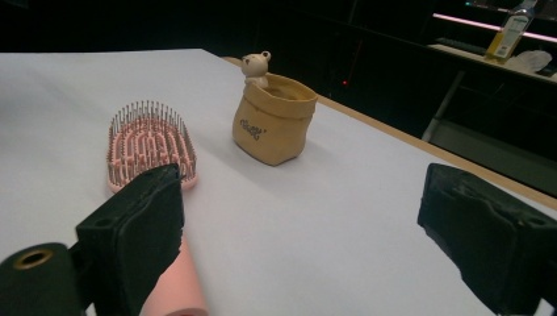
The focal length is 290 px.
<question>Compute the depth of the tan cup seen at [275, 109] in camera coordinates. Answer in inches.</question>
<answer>Somewhere near 10.8 inches.</answer>
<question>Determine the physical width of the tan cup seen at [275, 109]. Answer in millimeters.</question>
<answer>Roughly 77 millimeters.</answer>
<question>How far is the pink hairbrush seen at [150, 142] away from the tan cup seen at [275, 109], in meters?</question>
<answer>Straight line: 0.118 meters.</answer>
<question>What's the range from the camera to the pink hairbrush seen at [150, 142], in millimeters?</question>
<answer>Looks like 257 millimeters.</answer>
